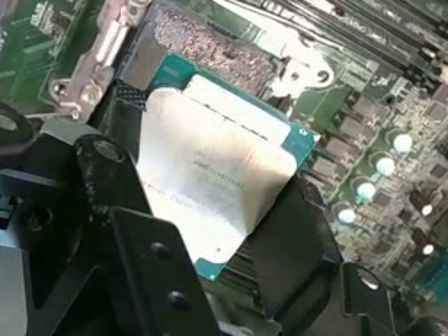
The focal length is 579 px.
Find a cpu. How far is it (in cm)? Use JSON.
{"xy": [208, 172], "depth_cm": 15.1}
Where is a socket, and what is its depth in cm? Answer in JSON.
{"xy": [208, 41], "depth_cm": 23.2}
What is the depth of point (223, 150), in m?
0.149
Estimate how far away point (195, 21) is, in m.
0.228
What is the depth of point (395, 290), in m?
0.295
